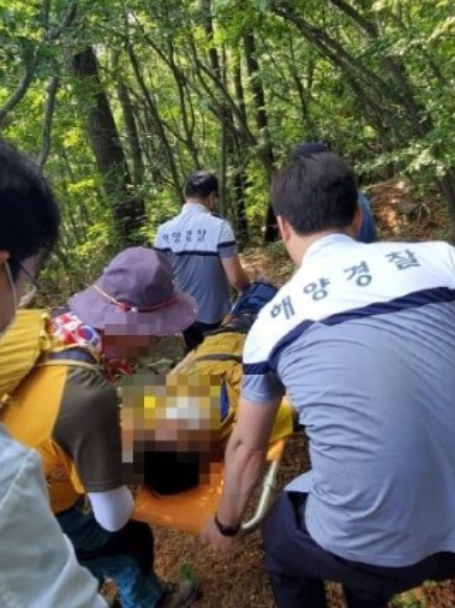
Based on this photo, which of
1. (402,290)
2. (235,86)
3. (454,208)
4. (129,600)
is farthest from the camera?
(235,86)

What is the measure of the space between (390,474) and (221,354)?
5.65ft

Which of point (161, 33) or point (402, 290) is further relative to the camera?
point (161, 33)

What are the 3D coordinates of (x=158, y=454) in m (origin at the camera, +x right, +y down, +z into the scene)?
(-0.31, 0.67, 2.39)

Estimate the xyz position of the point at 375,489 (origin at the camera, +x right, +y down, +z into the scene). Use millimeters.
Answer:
(464, 574, 1669)

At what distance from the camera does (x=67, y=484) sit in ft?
7.15

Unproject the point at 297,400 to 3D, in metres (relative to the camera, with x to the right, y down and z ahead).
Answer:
(0.23, 0.32, 1.76)

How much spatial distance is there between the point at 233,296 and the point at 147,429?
2.97m

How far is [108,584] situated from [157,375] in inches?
56.2

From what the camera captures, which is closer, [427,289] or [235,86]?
[427,289]

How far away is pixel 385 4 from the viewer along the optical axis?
434 cm

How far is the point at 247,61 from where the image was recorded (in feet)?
30.6

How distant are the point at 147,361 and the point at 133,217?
599cm

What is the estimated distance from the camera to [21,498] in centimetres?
91

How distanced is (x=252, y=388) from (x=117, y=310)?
3.31 ft

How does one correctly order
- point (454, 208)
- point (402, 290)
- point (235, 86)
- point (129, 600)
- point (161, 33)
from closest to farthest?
point (402, 290) → point (129, 600) → point (454, 208) → point (161, 33) → point (235, 86)

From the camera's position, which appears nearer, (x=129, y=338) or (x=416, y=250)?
(x=416, y=250)

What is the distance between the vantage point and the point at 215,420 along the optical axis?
7.91 ft

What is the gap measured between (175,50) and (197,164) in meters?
2.26

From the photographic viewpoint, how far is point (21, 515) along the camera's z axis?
35.9 inches

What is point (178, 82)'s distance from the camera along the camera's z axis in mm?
9255

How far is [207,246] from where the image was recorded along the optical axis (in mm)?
4574

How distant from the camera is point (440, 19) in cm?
434
